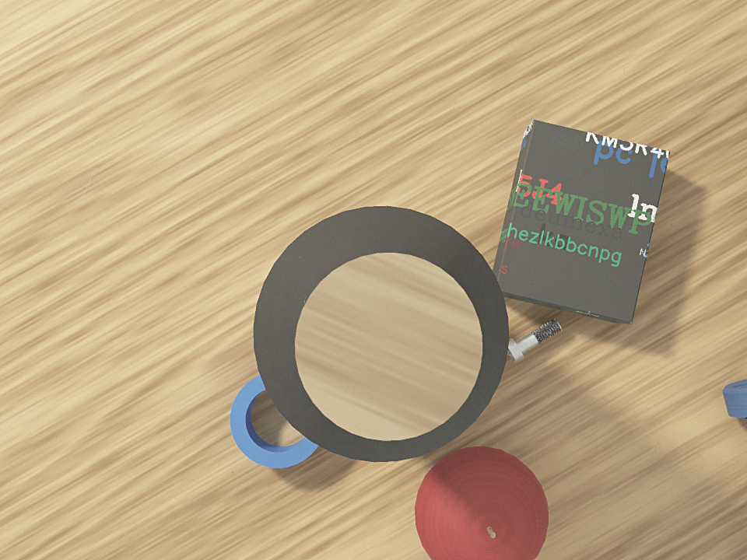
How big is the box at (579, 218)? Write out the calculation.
Physical size ~ 8.8 cm
Edge pixels: (559, 309), (599, 135)
Size in pixels = sqrt((599 - 559)**2 + (309 - 135)**2) = 179 px
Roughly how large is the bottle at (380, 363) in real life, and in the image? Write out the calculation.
Physical size ~ 7.4 cm
Edge pixels: (380, 206), (380, 461)
Size in pixels = 461 - 206 = 255 px
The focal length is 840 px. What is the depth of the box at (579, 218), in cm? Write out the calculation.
Depth = focal length * physical size / size in pixels = 840 * 8.8 / 179 = 41.3 cm
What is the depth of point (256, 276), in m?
0.436
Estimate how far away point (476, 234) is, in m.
0.437
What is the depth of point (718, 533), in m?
0.430
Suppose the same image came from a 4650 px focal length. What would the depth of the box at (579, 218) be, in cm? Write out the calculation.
Depth = focal length * physical size / size in pixels = 4650 * 8.8 / 179 = 228.6 cm
